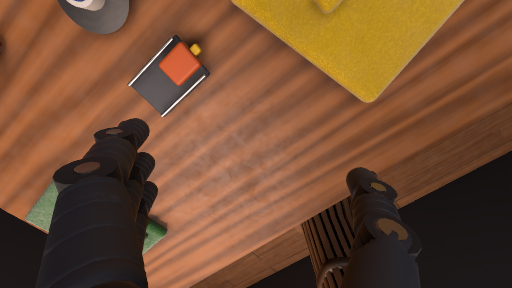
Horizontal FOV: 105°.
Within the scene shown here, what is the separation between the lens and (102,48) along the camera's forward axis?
37.0 cm

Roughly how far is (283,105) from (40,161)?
590 mm

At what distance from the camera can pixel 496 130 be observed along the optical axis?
1268 millimetres

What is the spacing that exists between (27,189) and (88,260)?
728mm

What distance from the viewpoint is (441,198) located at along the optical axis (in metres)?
1.400

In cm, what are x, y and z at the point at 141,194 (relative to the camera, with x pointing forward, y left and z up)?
(10.4, 6.1, -2.7)

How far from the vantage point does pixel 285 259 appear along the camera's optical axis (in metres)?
1.773

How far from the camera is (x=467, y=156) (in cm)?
134.7

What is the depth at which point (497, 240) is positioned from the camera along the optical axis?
1084 mm

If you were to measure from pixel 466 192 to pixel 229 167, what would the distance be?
5.693 feet

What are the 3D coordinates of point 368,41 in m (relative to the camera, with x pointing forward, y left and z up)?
(0.341, -0.195, 0.178)

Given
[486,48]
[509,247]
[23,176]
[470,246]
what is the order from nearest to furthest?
[486,48] → [23,176] → [509,247] → [470,246]

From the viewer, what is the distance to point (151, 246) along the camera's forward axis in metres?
0.564

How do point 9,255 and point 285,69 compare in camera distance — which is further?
point 9,255

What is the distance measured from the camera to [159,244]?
1.963 ft

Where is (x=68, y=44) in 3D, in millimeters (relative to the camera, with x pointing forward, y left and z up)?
(366, 350, 186)

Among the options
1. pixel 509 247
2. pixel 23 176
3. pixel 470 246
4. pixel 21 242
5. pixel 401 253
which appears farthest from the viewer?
pixel 21 242

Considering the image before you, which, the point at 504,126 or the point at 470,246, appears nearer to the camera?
the point at 470,246

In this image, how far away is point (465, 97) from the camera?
1.385ft

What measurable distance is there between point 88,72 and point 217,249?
56.2 cm

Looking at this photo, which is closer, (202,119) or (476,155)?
(202,119)

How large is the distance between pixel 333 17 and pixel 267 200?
42.9 cm

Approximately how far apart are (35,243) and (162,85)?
1.882 metres
